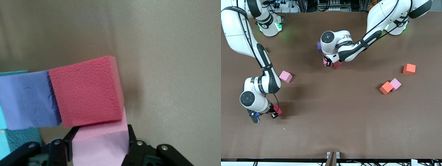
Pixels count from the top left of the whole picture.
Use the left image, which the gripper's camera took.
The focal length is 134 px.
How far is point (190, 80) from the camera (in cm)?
16.5
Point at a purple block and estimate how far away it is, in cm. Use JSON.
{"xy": [25, 100], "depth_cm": 13.4}
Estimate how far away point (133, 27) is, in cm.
16.3
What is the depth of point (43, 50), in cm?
18.3
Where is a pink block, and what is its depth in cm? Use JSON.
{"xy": [100, 144], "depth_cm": 12.4}
